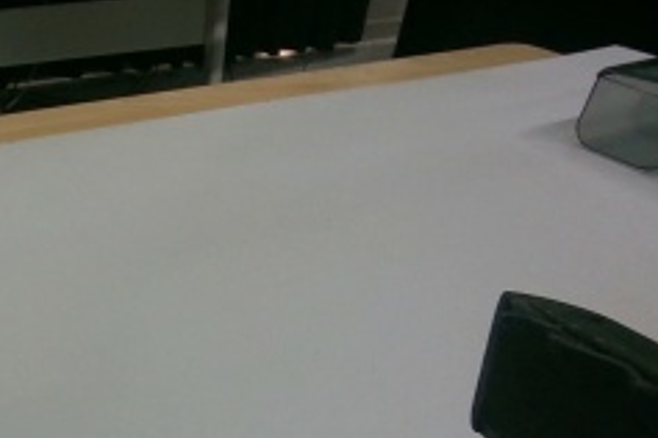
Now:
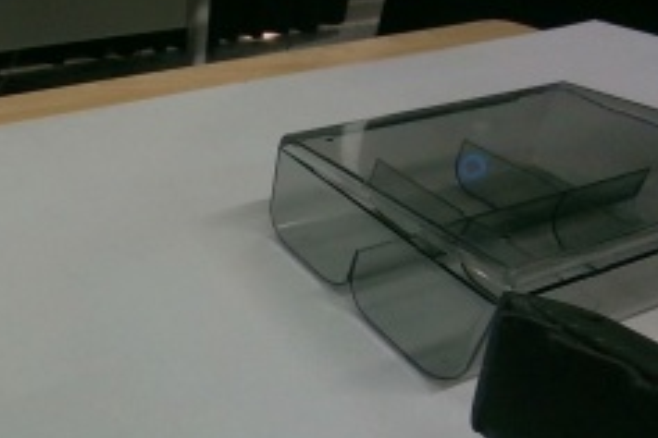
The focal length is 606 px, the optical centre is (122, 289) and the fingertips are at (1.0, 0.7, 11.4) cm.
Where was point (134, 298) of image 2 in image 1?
[156, 312]
